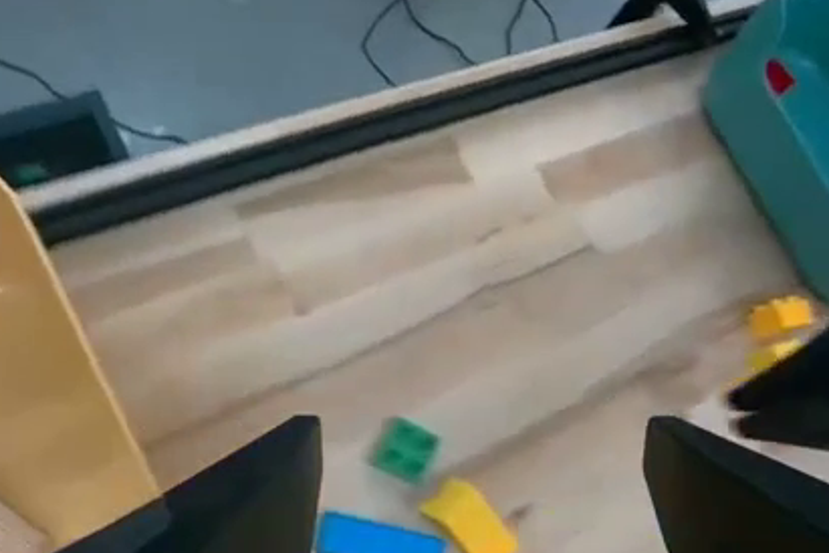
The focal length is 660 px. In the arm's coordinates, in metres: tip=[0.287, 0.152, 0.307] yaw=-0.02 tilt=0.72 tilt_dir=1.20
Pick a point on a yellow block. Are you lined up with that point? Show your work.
Yellow block: pixel (458, 509)
Spot straight below the gripper: (296, 516)
Offset right in the image ≈ 0.096 m
Offset up in the image ≈ 0.005 m
Image right, in the arm's axes = (cos(yaw), sin(yaw)) = (cos(-0.02), sin(-0.02)) = (1.000, -0.020)
Image up, in the arm's axes = (-sin(yaw), cos(yaw)) = (0.020, 1.000)
Move = offset right * image right + offset up * image up = 0.096 * (1.000, -0.020) + 0.005 * (0.020, 1.000) = (0.096, 0.003) m
Goal = tip + move = (0.287, 0.152) + (0.096, 0.003) = (0.383, 0.155) m
Length of the move = sqrt(0.096^2 + 0.003^2) = 0.096 m
Lined up (within 0.02 m)? 0.096 >= 0.02, so no
